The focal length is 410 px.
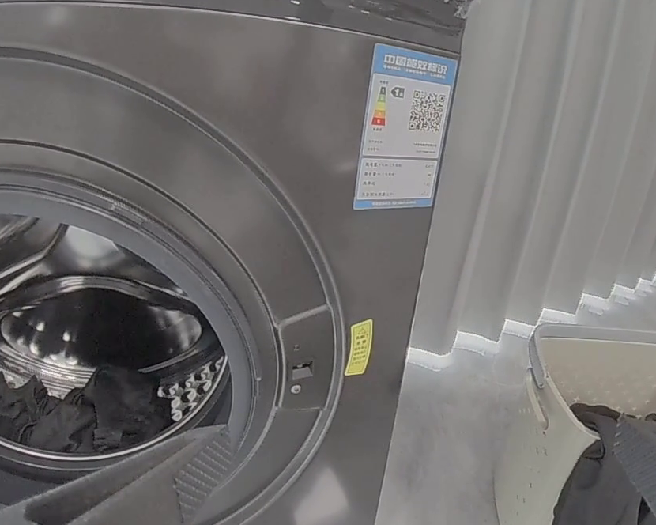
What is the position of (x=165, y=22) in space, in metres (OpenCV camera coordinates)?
(-0.087, -0.118, 0.186)

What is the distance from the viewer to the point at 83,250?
1.663 feet

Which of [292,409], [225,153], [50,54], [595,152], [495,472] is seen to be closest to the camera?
[50,54]

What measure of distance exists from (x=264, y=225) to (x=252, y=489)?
268 mm

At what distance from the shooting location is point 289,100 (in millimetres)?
227

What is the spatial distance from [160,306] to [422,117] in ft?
1.582

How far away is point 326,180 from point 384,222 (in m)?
0.056

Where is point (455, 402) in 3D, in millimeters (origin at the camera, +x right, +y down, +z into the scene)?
(293, 339, 927)

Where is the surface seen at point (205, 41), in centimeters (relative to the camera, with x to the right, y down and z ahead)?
(-6.8, -11.3, 19.8)

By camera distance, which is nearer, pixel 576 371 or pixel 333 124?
pixel 333 124

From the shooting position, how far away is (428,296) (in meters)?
1.002

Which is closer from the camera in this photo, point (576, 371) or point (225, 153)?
point (225, 153)

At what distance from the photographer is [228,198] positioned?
0.249m

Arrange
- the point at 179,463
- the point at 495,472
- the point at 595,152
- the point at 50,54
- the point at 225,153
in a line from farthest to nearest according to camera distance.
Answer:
the point at 595,152
the point at 495,472
the point at 225,153
the point at 50,54
the point at 179,463

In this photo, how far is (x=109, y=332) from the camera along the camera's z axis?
0.591m

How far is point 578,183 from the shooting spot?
985 millimetres

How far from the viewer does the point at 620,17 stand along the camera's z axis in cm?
76.4

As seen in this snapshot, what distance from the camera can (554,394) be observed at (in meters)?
0.463

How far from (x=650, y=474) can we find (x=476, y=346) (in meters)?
1.127

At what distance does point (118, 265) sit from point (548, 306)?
1.262 metres

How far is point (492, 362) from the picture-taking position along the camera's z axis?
3.492 ft

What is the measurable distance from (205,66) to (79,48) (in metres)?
0.066

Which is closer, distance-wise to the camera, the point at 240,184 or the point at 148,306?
the point at 240,184
